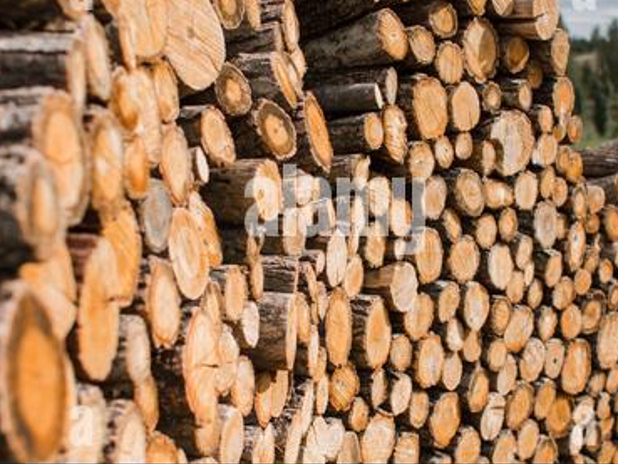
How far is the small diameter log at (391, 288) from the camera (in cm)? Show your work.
Opposite edges: (363, 286), (418, 286)
Physical size: about 22.3 cm
Size in pixels = 418 - 363 = 55 px
Focal length: about 890 px
Distance = focal length * physical size / size in pixels = 890 * 22.3 / 55 = 360.9 cm
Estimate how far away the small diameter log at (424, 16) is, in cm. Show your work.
Opposite edges: (398, 8), (457, 32)
Physical size: about 26.7 cm
Size in pixels = sqrt((457 - 398)^2 + (32 - 8)^2) = 64 px
Distance = focal length * physical size / size in pixels = 890 * 26.7 / 64 = 371.3 cm
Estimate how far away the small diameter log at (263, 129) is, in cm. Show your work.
Opposite edges: (231, 129), (296, 129)
Physical size: about 21.2 cm
Size in pixels = 296 - 231 = 65 px
Distance = focal length * physical size / size in pixels = 890 * 21.2 / 65 = 290.3 cm
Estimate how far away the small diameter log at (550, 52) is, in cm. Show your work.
Opposite edges: (560, 28), (560, 76)
Physical size: about 24.1 cm
Size in pixels = 76 - 28 = 48 px
Distance = focal length * physical size / size in pixels = 890 * 24.1 / 48 = 446.9 cm
